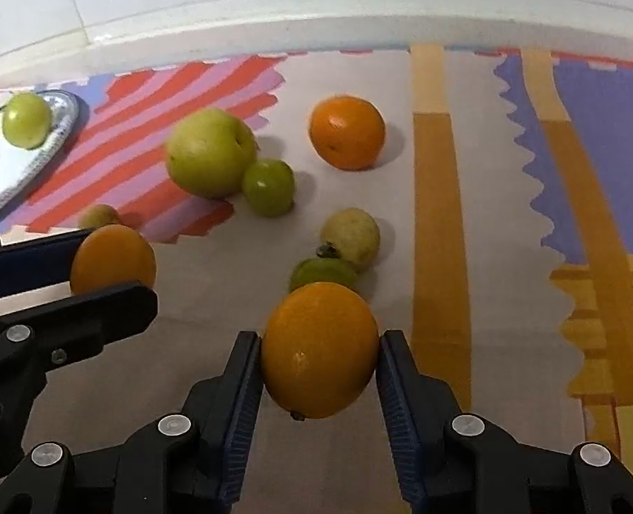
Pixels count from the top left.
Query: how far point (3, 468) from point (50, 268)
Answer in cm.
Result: roughly 8.7cm
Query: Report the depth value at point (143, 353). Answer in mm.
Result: Maybe 186mm.
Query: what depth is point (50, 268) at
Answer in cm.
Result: Point (50, 268) sits about 13.8cm away.
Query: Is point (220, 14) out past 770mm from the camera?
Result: Nope.
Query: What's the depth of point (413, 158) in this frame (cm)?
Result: That's 24.3cm.
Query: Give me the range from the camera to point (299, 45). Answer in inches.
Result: Roughly 12.6in.
